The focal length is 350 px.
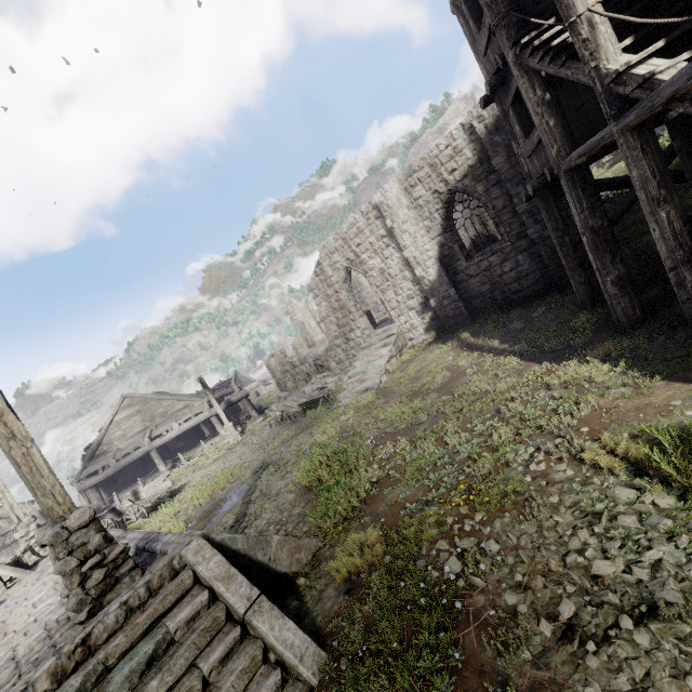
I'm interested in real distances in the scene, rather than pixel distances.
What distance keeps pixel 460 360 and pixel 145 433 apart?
22509 mm

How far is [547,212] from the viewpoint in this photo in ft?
31.9

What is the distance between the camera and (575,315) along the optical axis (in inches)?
390

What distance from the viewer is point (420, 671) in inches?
126

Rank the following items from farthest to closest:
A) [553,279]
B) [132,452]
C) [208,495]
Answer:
[132,452] > [553,279] > [208,495]

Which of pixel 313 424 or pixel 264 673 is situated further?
pixel 313 424

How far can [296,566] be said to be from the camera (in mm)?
5676

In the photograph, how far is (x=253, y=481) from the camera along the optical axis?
11305mm

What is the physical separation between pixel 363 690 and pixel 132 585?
3086 mm

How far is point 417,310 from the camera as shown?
58.0 ft

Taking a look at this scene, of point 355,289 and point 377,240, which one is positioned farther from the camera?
point 355,289

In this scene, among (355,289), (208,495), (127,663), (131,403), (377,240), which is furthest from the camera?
(355,289)

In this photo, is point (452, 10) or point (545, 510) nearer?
point (545, 510)

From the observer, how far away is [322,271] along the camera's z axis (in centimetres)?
2016

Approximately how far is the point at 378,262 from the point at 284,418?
10292 mm

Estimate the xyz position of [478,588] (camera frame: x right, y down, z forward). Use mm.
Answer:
(1412, 2588, 3689)

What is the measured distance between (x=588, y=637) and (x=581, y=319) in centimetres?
886

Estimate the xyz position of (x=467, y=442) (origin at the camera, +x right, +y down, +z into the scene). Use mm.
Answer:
(2366, 1882, 6730)

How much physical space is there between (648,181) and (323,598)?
310 inches

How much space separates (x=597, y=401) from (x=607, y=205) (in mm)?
16217

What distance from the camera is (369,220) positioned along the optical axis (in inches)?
683

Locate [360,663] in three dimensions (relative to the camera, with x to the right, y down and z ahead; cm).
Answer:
(15, 316, 345)

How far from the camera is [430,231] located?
52.0 ft
